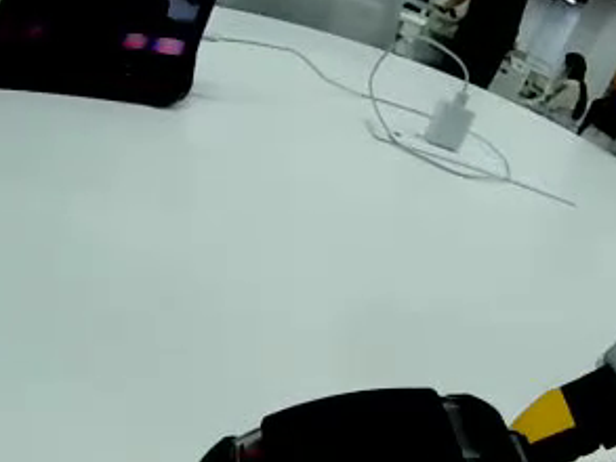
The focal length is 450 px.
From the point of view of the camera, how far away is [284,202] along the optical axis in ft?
1.00

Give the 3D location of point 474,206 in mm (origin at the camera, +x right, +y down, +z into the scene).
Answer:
(154, -25, 396)

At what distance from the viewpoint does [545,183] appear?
558mm

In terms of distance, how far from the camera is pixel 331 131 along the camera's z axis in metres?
0.44

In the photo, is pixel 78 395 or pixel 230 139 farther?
pixel 230 139

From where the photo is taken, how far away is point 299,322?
21.6 cm

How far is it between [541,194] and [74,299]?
1.732ft

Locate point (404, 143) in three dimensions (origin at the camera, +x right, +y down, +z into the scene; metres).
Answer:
(0.103, -0.097, 0.471)

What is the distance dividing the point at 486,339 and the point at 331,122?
0.958 feet

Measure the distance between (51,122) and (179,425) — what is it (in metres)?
0.28

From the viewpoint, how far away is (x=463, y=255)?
1.038 ft

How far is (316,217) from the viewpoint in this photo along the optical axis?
0.30 metres

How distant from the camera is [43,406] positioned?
0.14m

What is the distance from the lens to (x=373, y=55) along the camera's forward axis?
2.899 ft

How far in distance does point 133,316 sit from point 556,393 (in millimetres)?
181

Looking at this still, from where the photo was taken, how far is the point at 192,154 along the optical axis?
324 mm

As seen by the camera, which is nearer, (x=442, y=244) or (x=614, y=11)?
(x=442, y=244)

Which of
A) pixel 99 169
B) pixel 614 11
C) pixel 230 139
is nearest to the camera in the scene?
pixel 99 169

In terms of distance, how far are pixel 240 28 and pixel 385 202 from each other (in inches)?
21.90

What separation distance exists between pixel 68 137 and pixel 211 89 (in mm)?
182

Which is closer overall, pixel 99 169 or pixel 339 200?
pixel 99 169

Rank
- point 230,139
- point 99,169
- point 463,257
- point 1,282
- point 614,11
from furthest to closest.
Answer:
1. point 614,11
2. point 230,139
3. point 463,257
4. point 99,169
5. point 1,282

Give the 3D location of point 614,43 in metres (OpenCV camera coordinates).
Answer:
(3.820, -2.629, 4.405)
